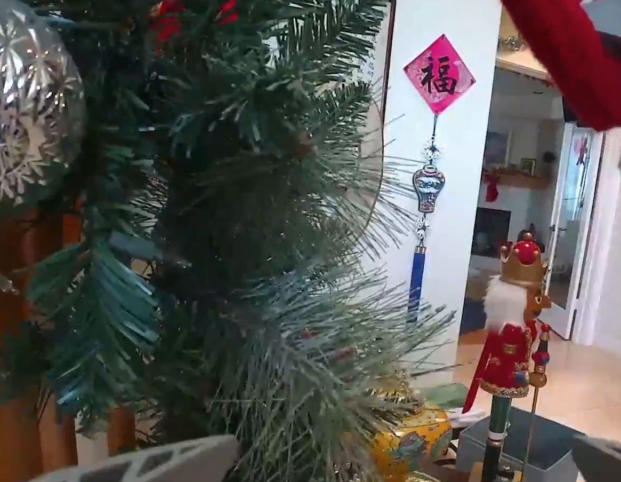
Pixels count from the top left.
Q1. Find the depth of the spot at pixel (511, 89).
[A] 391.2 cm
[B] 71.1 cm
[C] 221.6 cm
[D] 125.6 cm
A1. [A]

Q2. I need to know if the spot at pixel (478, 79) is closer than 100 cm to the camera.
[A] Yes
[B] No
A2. [B]

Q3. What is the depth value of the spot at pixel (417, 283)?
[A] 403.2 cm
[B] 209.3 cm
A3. [B]

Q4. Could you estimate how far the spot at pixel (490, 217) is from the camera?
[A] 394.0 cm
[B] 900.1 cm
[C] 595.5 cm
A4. [A]

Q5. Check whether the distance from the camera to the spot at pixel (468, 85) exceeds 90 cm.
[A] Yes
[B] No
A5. [A]

